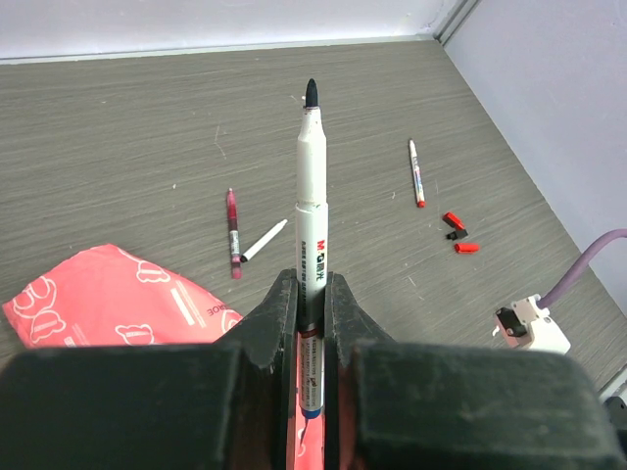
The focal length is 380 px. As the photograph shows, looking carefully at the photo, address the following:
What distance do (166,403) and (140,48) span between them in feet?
2.06

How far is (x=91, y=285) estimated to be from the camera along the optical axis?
35.3 centimetres

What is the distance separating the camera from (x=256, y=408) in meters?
0.05

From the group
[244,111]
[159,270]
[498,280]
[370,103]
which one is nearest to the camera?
[159,270]

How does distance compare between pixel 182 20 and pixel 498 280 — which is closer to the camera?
pixel 182 20

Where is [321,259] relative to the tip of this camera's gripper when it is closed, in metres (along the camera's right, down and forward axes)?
(0.005, -0.009, -0.028)

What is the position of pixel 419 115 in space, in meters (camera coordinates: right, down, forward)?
(0.192, -0.220, 0.695)

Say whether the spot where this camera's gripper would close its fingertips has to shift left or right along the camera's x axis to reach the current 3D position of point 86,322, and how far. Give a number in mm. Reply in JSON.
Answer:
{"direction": "left", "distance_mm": 196}

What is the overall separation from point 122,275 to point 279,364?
1.111 feet

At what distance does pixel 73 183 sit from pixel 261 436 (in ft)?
1.51

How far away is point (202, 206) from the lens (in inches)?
18.60

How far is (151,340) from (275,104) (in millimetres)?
390

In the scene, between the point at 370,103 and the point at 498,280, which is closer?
the point at 498,280

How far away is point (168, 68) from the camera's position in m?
0.54

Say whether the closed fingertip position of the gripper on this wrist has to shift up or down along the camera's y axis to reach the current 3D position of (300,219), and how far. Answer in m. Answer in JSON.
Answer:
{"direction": "up", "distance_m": 0.022}

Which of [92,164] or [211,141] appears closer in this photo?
[92,164]

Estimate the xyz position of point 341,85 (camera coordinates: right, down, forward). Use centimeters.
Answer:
(4.7, -25.8, 65.5)

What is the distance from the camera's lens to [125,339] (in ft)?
1.10

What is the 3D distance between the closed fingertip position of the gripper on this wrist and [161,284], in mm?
285

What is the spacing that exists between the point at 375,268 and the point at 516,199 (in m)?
0.35

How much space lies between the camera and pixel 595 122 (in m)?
0.67

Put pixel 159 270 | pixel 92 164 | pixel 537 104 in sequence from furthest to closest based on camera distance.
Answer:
pixel 537 104, pixel 92 164, pixel 159 270

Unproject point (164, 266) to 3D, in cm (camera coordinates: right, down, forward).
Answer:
(-16.7, 3.4, 42.6)

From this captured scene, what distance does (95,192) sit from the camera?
17.06 inches

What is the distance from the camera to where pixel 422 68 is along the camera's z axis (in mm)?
761

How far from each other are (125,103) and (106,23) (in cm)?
11.0

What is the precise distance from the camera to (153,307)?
0.37 meters
